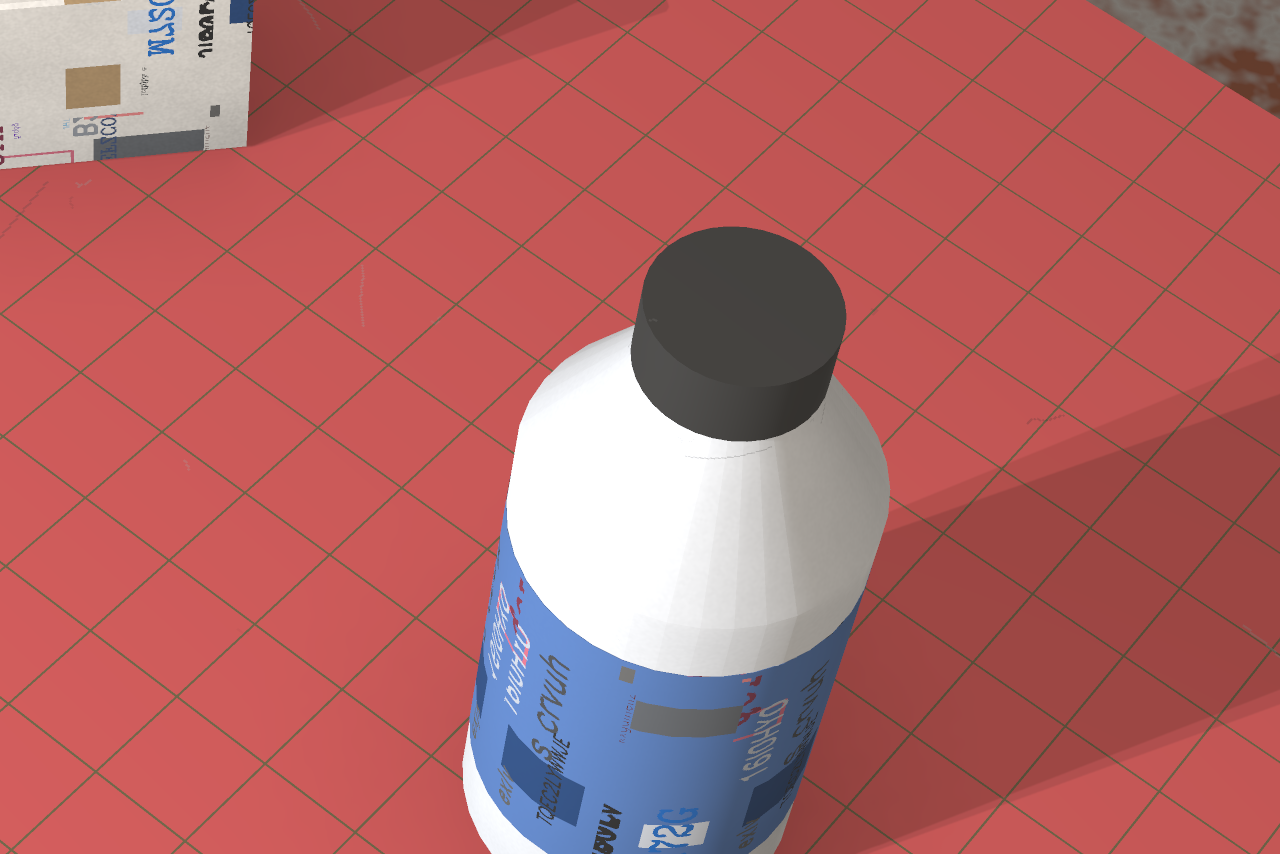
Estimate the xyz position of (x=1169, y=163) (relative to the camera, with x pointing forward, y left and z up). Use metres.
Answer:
(0.679, -0.112, 0.056)

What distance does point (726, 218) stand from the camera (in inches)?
25.71

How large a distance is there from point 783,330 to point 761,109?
0.709 feet

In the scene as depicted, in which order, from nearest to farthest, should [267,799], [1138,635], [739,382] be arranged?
[739,382] < [267,799] < [1138,635]

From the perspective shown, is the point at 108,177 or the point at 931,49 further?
the point at 931,49

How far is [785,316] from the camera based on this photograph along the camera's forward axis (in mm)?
465

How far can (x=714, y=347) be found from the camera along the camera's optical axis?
460 millimetres

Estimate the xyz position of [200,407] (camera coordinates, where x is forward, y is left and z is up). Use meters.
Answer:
(0.607, 0.083, 0.004)

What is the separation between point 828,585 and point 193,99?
0.207 m

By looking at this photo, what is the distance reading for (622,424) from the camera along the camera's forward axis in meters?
0.475

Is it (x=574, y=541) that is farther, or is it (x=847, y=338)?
(x=847, y=338)

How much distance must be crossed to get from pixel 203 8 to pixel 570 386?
160 millimetres

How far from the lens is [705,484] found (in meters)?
0.471

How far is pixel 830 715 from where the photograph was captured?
584 millimetres

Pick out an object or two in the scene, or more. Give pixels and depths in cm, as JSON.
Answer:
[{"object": "bottle", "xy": [677, 566], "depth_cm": 47.6}]

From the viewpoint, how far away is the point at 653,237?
2.124ft

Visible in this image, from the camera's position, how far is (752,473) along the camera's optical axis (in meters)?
0.471

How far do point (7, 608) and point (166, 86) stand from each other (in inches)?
4.49
